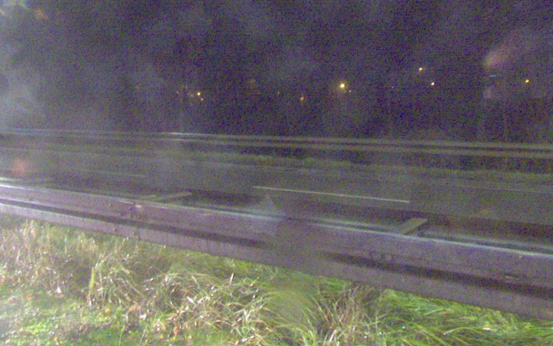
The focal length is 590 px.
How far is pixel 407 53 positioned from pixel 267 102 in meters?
7.79

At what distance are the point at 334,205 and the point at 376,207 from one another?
0.61m

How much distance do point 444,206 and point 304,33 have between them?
2586cm

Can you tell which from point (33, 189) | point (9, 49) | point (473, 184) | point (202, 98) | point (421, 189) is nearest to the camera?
point (33, 189)

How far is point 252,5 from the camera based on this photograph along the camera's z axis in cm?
3424

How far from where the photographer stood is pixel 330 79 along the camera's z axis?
3249 centimetres

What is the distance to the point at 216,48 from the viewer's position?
156ft

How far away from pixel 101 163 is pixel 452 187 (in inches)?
381

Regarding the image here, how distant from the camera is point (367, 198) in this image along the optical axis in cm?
989

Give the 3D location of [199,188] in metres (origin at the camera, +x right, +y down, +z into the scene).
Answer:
(-1.45, 0.28, 11.08)

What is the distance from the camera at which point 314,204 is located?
9.23m

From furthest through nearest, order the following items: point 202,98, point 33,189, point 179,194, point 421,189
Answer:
point 202,98 > point 421,189 > point 179,194 > point 33,189

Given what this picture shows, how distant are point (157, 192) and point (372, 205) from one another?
364 cm

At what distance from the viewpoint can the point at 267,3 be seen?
1417 inches

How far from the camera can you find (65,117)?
2871cm

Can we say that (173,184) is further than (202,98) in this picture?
No

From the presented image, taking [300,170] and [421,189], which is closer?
[421,189]

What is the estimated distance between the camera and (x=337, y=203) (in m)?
9.23

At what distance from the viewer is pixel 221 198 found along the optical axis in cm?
958

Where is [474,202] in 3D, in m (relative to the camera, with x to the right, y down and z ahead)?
(3.07, 0.42, 10.01)

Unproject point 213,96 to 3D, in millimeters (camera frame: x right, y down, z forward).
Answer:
(-5284, -6100, 48806)

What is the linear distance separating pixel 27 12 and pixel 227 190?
137 feet

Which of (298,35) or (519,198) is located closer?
(519,198)
